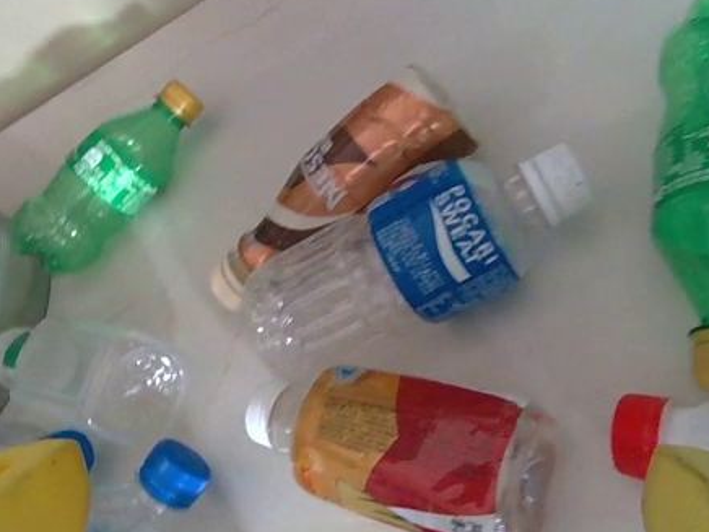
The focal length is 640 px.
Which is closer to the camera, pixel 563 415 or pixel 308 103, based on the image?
pixel 563 415

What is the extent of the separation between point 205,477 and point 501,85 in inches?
10.20

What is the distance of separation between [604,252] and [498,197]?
6.1 centimetres

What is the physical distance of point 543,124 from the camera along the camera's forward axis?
1.082 ft

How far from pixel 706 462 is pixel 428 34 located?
14.13 inches

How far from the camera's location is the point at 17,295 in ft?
1.51

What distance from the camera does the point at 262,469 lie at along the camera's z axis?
328mm

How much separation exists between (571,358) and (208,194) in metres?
0.27

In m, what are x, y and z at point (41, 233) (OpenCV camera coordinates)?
(-0.214, -0.022, 0.435)

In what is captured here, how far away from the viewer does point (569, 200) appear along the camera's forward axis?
0.26m

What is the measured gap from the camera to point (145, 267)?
0.44 metres

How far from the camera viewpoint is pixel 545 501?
0.25m

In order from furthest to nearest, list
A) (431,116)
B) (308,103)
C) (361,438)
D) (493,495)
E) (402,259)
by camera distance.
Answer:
(308,103)
(431,116)
(402,259)
(361,438)
(493,495)

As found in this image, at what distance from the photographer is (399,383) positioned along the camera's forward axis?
0.835 feet

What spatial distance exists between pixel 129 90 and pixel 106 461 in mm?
326

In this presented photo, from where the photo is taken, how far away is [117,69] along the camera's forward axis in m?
0.58

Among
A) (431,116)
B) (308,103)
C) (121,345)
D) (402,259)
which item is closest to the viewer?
(402,259)

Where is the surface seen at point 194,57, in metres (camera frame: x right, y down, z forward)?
(-0.133, -0.173, 0.525)

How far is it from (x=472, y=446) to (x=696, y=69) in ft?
0.55

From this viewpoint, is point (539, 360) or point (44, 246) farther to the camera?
point (44, 246)

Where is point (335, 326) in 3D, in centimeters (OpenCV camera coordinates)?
(-0.8, 2.6, 28.1)

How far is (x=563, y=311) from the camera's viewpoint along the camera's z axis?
0.28 metres
